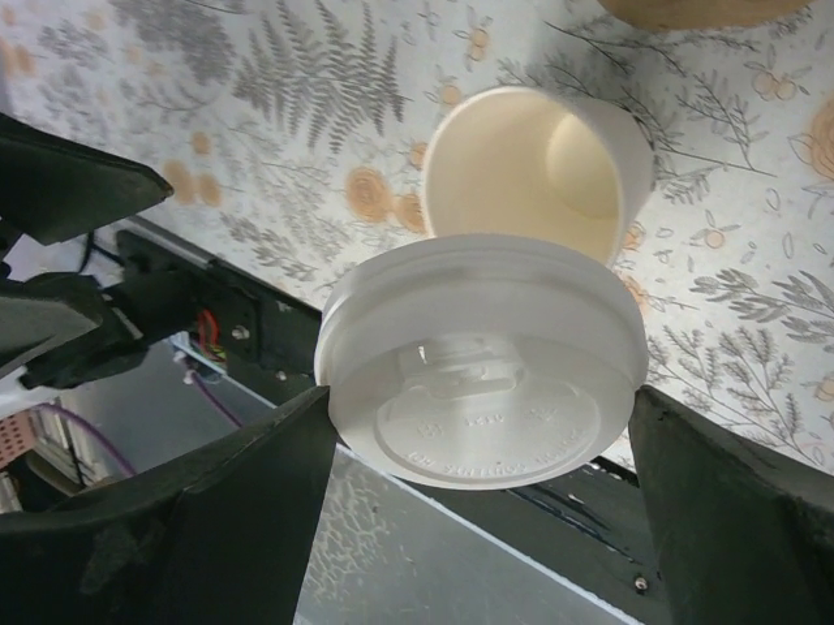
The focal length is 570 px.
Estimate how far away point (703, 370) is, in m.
0.33
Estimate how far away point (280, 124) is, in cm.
41.0
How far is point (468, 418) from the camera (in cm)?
13.8
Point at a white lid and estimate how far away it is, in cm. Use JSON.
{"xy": [481, 357], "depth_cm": 12.0}
